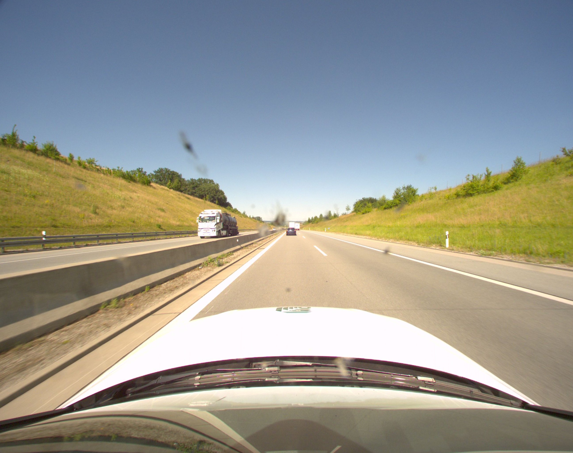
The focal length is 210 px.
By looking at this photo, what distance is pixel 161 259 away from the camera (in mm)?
6018

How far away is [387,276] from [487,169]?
29870mm

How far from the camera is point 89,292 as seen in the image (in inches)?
151

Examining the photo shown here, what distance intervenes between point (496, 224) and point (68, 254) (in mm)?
26657

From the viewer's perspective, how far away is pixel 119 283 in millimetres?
4494

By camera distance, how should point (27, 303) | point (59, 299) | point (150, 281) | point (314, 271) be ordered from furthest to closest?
point (314, 271), point (150, 281), point (59, 299), point (27, 303)

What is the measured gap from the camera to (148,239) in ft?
82.3

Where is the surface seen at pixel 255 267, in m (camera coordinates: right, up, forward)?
(-1.33, -1.58, 8.19)

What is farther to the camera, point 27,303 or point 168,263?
point 168,263

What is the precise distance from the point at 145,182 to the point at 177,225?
1474 inches

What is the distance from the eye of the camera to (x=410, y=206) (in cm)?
3486

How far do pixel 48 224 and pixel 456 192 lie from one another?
4252cm

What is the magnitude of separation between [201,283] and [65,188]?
3614 cm

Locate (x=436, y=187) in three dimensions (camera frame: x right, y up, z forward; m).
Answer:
(23.60, 6.06, 34.70)

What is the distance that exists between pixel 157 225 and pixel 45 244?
17471mm

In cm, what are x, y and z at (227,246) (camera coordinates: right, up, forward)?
(-353, -120, 1209)

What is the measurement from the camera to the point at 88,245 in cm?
1763

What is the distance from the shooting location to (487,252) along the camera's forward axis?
1105 cm

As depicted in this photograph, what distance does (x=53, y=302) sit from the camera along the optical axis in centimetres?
327

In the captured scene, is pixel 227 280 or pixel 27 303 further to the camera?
pixel 227 280

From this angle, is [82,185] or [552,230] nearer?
[552,230]

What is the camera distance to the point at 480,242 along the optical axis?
1248 centimetres

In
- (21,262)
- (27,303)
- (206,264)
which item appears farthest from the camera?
(21,262)
